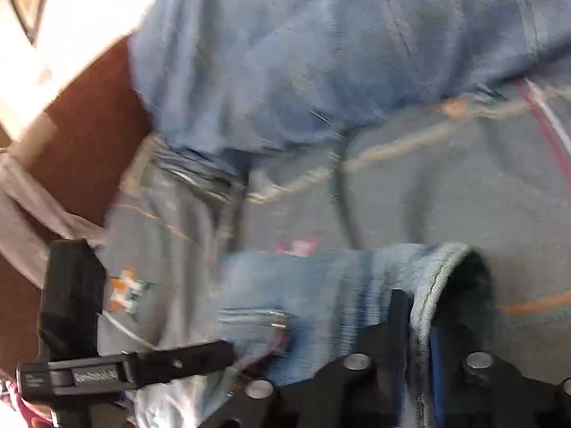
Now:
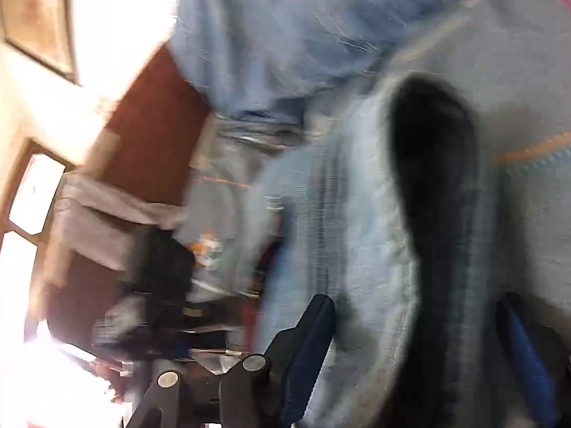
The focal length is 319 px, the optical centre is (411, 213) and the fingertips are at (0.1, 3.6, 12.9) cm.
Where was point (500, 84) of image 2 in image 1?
[489, 229]
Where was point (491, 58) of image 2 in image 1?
[478, 194]
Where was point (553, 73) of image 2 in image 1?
[541, 233]
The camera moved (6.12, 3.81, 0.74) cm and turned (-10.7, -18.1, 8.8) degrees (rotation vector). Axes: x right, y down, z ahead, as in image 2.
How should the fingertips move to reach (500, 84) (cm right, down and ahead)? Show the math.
Same point in image 1: (489, 229)
Lens distortion: significant, but it mostly cancels in the depth
With the camera's turn undone = (489, 229) rotated by (10.7, 18.1, -8.8) degrees = (608, 144)
Disparity in x = 608 − 500 = 108 px
Pixels from centre = 608 − 411 = 197 px
Depth = (focal length × move right − pixels from centre × move ahead) ÷ disparity = (319 × 6.12 − 197 × 0.74) ÷ 108 = (1952.28 − 145.78) ÷ 108 = 1806.5 ÷ 108 = 16.7 cm
Right of the camera ≈ 5.1 cm
Down from the camera ≈ -7.4 cm
From the fingertips = (right, down, depth) − fingertips = (5.1, -7.4, 16.7) − (0.1, 3.6, 12.9) = (5.0, -11.0, 3.8) cm
Between the fingers? no
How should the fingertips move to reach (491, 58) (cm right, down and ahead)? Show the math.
Same point in image 1: (478, 194)
Lens distortion: too large to triangulate
Depth ≈ 19.4 cm
Right of the camera ≈ 5.5 cm
Down from the camera ≈ -10.6 cm
From the fingertips = (right, down, depth) − fingertips = (5.5, -10.6, 19.4) − (0.1, 3.6, 12.9) = (5.4, -14.2, 6.5) cm
Between the fingers? no
